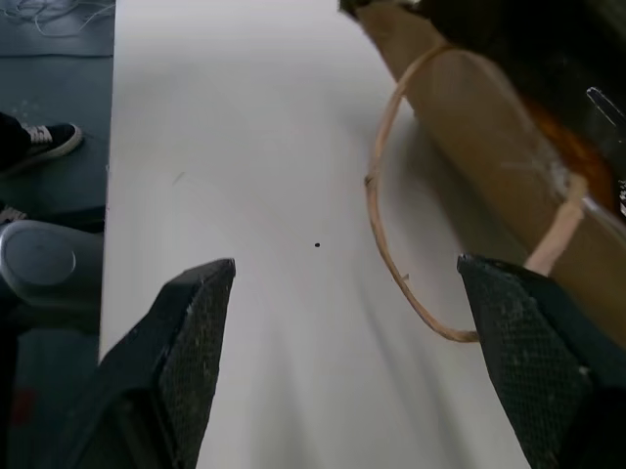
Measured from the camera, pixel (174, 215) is 24 cm away.
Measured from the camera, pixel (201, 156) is 26 cm away.
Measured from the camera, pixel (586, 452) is 6 cm away.
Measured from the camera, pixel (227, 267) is 10 cm away.
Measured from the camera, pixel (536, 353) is 7 cm away.
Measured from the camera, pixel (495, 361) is 8 cm away.
